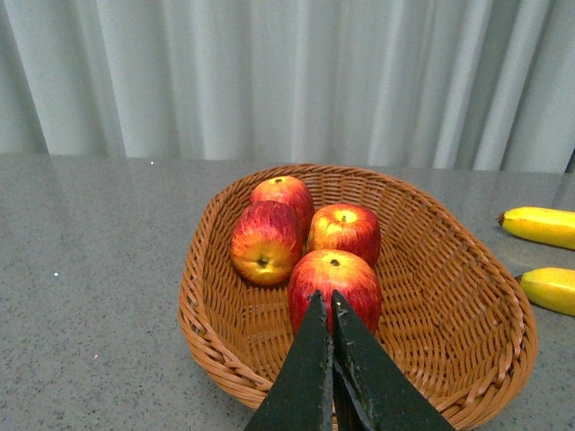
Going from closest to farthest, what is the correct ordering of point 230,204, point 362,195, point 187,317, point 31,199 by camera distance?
point 187,317 < point 230,204 < point 362,195 < point 31,199

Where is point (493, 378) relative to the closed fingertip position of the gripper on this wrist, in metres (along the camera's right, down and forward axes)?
(0.097, 0.059, 0.080)

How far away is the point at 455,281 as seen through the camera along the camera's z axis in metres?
0.295

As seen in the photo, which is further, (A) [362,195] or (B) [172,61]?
(B) [172,61]

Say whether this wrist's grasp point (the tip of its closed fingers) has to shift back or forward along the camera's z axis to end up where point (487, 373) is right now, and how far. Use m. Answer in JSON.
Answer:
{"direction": "forward", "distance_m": 0.078}

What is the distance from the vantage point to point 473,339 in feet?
0.804

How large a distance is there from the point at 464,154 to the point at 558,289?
1.310ft

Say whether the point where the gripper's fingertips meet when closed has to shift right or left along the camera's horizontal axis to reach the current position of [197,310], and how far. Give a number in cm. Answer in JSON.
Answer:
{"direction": "left", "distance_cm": 6.4}

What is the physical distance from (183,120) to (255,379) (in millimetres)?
575

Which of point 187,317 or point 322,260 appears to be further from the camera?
point 322,260

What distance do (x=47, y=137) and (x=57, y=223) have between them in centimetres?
29.4

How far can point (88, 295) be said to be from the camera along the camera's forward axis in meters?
0.327

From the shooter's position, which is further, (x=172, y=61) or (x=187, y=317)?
(x=172, y=61)

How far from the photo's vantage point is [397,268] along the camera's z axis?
1.173ft

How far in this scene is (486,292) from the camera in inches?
10.18

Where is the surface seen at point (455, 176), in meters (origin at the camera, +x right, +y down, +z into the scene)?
(0.292, -0.077, 0.622)

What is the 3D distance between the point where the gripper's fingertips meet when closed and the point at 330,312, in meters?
0.028

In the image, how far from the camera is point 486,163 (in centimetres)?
64.6

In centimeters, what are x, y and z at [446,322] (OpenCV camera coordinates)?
(12.5, 8.0, 28.0)

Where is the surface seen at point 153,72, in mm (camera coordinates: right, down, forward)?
(-229, -253, 608)

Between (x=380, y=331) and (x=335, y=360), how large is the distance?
21.6 cm

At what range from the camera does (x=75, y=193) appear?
0.525 meters

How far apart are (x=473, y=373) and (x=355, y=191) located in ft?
0.840

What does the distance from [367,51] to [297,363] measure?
0.611 meters

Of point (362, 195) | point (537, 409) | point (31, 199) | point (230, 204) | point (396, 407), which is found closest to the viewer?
point (396, 407)

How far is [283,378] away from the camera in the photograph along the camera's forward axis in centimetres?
6.7

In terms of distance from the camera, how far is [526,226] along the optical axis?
0.421 metres
